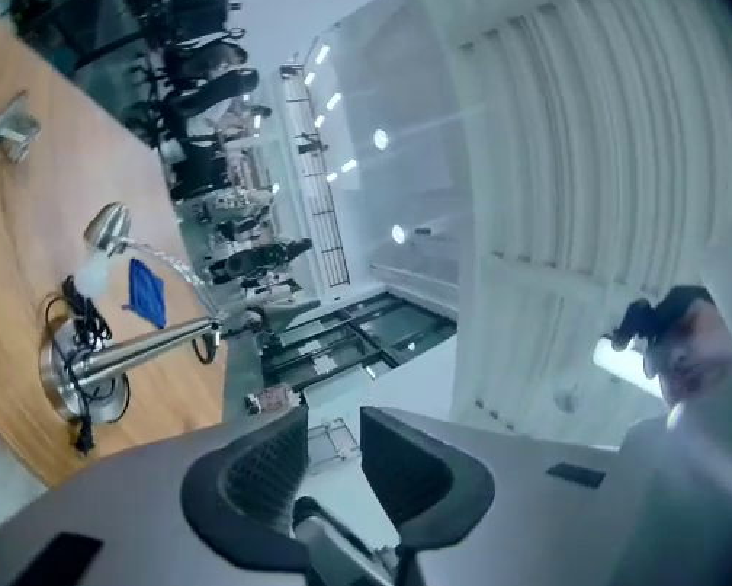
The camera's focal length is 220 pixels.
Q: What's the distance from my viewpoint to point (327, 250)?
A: 6221 millimeters
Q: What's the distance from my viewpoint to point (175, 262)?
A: 631 millimeters
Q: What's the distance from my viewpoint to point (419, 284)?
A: 5482 millimeters
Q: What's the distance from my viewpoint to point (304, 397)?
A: 3401 millimeters
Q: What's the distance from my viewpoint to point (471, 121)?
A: 1375 millimeters
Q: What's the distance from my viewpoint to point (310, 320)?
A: 5562 millimeters
